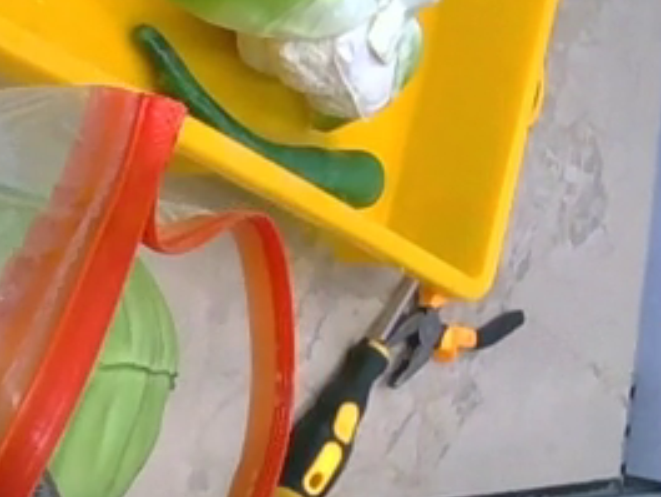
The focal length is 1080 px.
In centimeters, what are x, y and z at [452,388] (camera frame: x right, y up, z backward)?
(6.8, -8.4, -67.6)

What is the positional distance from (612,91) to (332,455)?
0.384 meters

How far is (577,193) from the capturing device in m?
0.780

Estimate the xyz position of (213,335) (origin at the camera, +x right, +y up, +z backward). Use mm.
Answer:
(-56, -41, -509)

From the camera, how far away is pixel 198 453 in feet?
1.661

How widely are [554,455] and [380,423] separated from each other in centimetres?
20.8

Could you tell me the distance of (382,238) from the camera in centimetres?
50.5

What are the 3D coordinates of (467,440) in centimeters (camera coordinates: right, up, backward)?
(7.9, -11.8, -69.3)

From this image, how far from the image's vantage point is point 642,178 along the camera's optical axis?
85.5 centimetres

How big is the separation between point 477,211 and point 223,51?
6.51 inches

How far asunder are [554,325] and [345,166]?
0.947 ft

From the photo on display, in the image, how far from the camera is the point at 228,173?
42.7 cm

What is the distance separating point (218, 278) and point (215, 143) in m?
0.108

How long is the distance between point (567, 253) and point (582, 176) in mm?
53

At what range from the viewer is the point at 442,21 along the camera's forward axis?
24.44 inches

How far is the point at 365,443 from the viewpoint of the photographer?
0.609m

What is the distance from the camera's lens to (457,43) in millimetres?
613

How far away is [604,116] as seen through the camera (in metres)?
0.802
